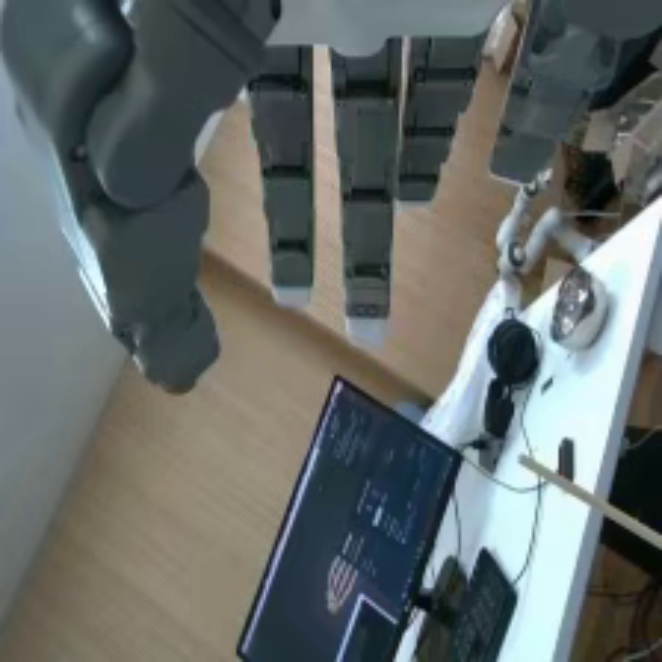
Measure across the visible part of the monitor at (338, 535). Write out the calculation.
Actual size ≈ 32.5 cm
Endpoints: (284, 516), (423, 566)
Size in the image = √((423 − 284)² + (566 − 516)²) = 148 px
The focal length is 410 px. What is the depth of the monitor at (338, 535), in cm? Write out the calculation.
Depth = focal length × actual size ÷ size in the image = 410 × 32.5 ÷ 148 = 90.0 cm
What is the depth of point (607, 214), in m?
2.552
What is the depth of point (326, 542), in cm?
92.6
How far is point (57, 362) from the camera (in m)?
2.284
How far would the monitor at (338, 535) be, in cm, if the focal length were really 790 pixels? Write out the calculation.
Depth = focal length × actual size ÷ size in the image = 790 × 32.5 ÷ 148 = 173.5 cm
